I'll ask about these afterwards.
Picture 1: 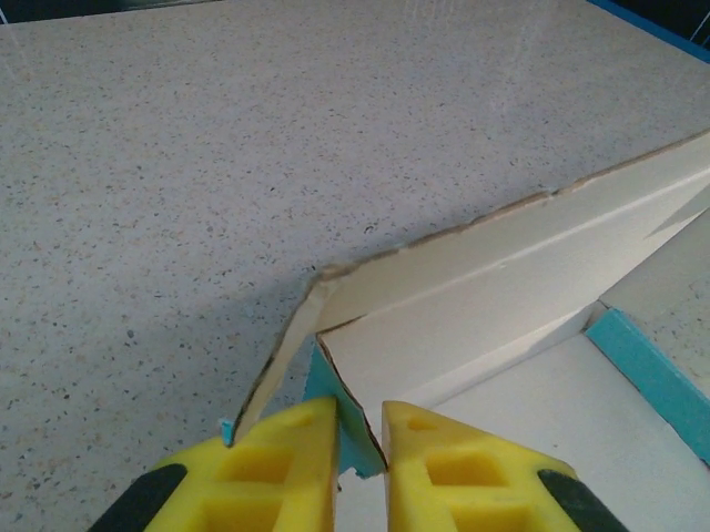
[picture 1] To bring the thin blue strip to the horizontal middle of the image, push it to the left.
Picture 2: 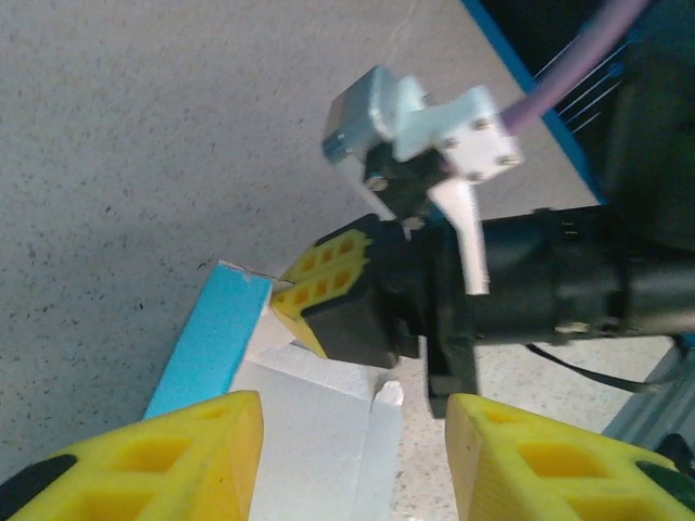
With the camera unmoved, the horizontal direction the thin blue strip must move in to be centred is right.
